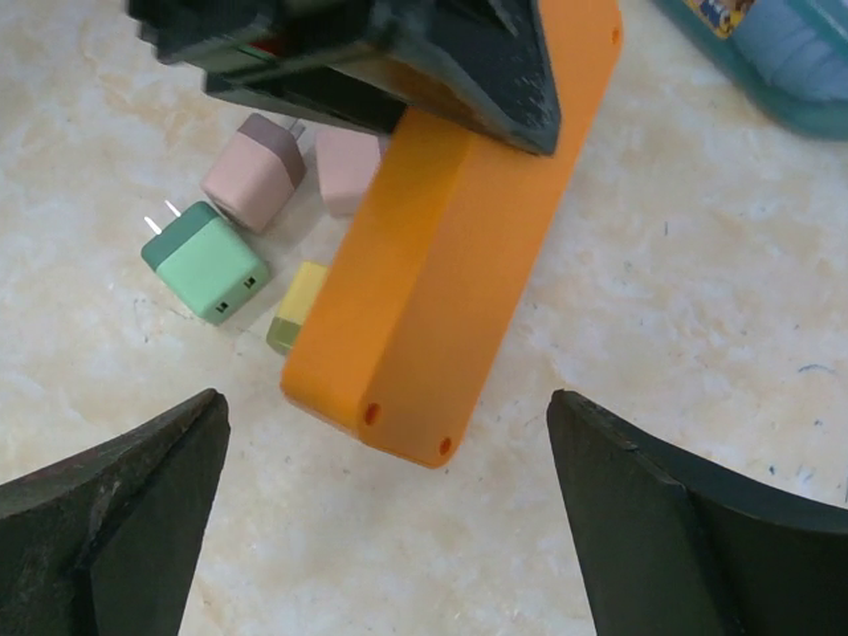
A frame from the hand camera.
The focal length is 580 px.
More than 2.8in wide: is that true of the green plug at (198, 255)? No
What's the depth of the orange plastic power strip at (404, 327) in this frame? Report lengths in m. Approximately 0.137m
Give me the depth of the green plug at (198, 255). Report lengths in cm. Approximately 27.0cm
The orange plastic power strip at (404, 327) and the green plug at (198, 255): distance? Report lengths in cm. Approximately 16.8cm
